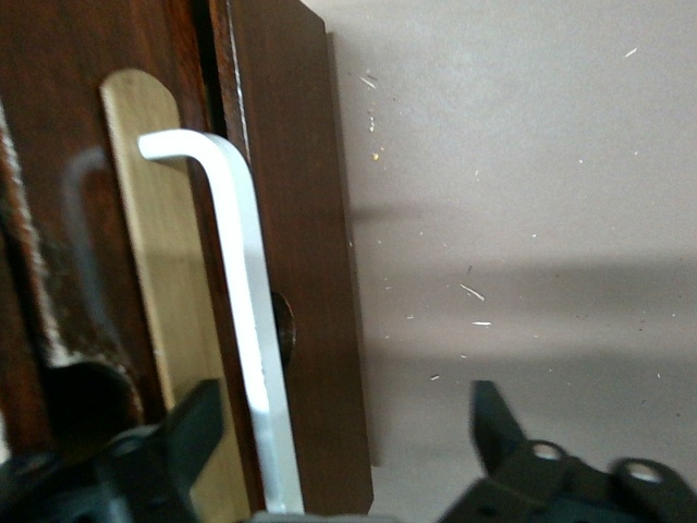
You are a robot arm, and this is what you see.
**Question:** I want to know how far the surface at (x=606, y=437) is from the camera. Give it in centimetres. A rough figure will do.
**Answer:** around 25 centimetres

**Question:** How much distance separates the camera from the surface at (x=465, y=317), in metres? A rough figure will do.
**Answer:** around 0.27 metres

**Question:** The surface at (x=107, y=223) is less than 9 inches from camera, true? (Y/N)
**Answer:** Y

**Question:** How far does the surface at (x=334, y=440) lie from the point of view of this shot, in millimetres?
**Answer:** around 244 millimetres

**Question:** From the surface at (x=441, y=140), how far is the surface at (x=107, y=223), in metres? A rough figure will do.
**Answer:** around 0.19 metres

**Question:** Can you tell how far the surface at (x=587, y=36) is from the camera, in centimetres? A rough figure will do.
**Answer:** around 22 centimetres

